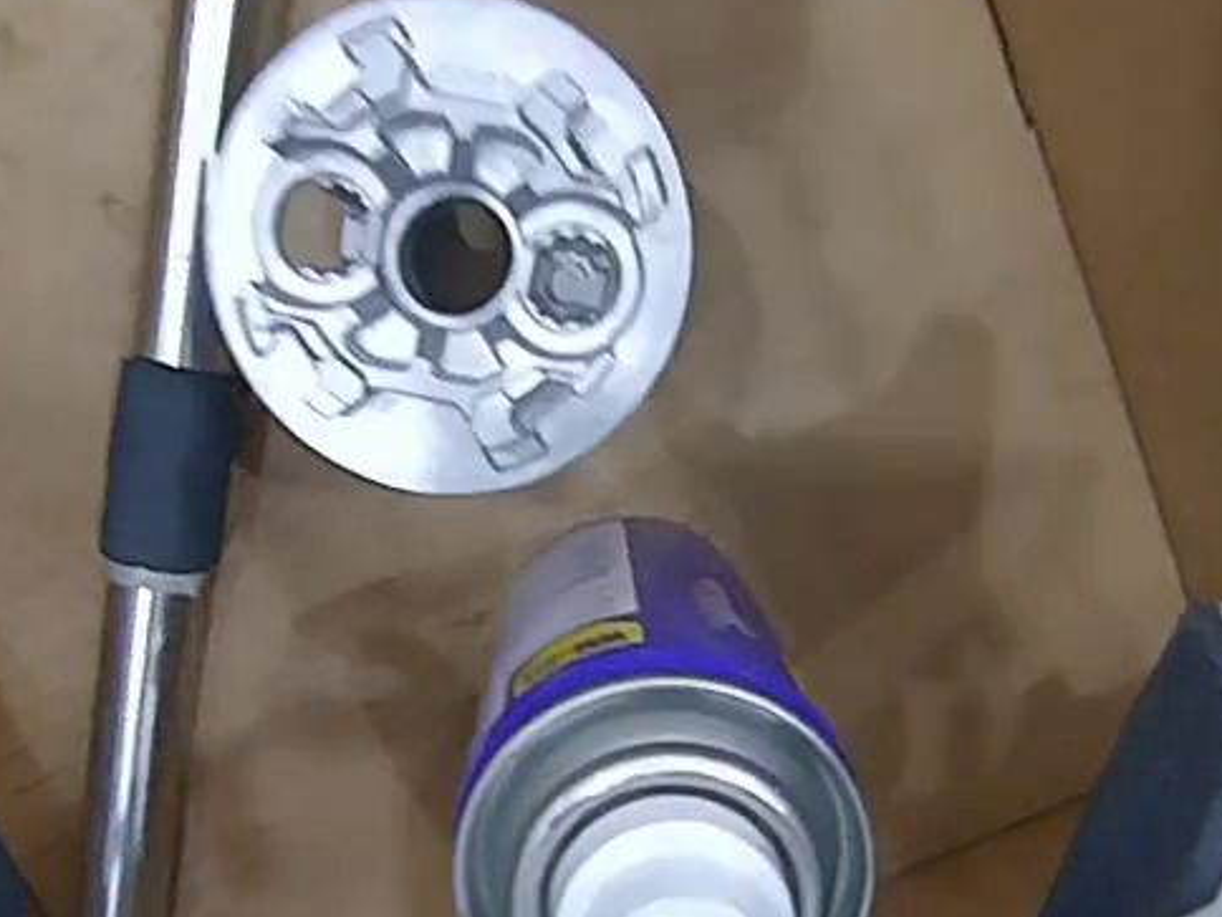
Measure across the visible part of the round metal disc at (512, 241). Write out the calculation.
Real span ≈ 6.1 cm
Endpoints: (205, 241), (690, 241)
Span in the image = 690 − 205 = 485 px
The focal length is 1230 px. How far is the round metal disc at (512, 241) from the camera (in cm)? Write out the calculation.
Distance from the camera = focal length × real span ÷ span in the image = 1230 × 6.1 ÷ 485 = 15.5 cm
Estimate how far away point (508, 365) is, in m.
0.158
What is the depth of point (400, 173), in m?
0.149
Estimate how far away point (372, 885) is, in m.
0.242
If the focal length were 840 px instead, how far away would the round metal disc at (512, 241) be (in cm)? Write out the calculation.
Distance from the camera = focal length × real span ÷ span in the image = 840 × 6.1 ÷ 485 = 10.6 cm
